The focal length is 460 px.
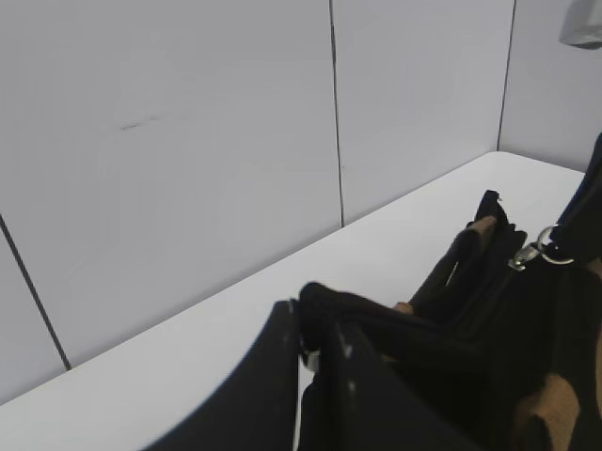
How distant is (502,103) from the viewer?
805 mm

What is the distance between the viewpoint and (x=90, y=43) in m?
0.39

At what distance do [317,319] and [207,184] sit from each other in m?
0.42

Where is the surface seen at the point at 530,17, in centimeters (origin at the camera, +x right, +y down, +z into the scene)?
(35.4, -30.5, 72.8)

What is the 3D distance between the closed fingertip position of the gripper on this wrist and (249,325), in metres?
0.40

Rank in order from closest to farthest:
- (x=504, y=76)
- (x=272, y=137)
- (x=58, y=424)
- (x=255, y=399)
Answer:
(x=255, y=399)
(x=58, y=424)
(x=272, y=137)
(x=504, y=76)

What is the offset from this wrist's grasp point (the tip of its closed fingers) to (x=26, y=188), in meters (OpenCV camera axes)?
(-0.237, -0.053, 0.275)

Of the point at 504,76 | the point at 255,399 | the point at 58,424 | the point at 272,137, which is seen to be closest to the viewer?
the point at 255,399

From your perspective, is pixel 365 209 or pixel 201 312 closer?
pixel 201 312

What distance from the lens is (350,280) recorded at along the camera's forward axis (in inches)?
21.72

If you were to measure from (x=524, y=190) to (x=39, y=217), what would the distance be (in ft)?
2.05

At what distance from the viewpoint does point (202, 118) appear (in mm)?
477

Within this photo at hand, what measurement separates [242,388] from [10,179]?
38.6 centimetres

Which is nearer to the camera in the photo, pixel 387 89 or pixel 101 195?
pixel 101 195

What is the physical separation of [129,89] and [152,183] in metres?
0.09

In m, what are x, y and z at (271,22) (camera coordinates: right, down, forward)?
(-0.034, -0.200, 0.486)

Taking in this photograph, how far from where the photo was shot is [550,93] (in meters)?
0.75

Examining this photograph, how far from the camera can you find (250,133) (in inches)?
20.40

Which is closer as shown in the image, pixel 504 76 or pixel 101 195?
pixel 101 195

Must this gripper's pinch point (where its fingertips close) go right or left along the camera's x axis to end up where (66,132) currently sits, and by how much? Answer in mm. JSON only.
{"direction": "left", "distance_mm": 208}

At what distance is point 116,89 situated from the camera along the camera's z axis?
0.42 meters

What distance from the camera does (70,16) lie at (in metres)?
0.37

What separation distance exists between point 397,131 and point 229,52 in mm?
292

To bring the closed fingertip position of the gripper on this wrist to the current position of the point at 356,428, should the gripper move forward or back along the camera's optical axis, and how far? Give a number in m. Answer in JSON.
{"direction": "back", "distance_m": 0.054}

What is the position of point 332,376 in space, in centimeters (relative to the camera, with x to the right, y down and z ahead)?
(0.5, 3.0, 8.3)

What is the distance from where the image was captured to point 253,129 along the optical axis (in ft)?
1.70

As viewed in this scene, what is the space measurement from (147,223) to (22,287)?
0.12 meters
